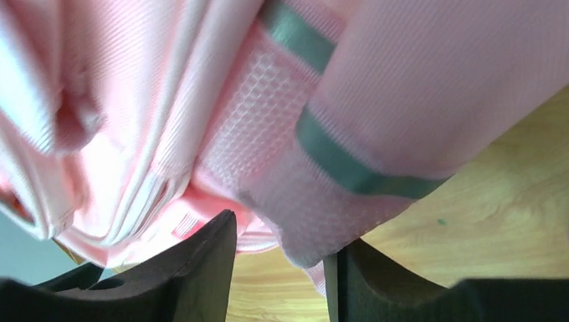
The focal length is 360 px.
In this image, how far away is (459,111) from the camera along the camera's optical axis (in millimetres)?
82

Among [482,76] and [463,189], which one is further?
[463,189]

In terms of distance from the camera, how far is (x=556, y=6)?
6.8 centimetres

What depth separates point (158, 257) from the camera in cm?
9.5

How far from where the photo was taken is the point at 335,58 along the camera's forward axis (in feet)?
0.28

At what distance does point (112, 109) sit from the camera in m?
0.13

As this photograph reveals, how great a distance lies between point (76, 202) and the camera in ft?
0.65

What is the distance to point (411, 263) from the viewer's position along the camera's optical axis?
0.582 ft

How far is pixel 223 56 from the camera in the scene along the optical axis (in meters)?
0.10

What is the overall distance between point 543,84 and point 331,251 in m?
0.07

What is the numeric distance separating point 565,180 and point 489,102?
0.06m

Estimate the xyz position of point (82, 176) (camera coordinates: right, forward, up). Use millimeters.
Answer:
(-102, 184, -8)

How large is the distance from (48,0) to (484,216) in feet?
0.54

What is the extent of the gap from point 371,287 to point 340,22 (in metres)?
0.06

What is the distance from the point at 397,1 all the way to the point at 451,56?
1.6 cm

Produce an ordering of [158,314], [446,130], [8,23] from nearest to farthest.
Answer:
[158,314] < [446,130] < [8,23]

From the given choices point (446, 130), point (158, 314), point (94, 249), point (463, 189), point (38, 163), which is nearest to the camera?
point (158, 314)

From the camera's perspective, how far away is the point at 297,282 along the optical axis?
0.27 m

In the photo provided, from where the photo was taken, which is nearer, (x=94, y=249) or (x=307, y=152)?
(x=307, y=152)

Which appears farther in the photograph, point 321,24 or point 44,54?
point 44,54

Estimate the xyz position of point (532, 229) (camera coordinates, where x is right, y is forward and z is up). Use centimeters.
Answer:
(9.0, 12.7, -2.5)

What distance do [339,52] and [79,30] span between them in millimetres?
83

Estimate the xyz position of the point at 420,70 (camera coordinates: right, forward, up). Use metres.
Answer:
(0.030, 0.077, 0.020)
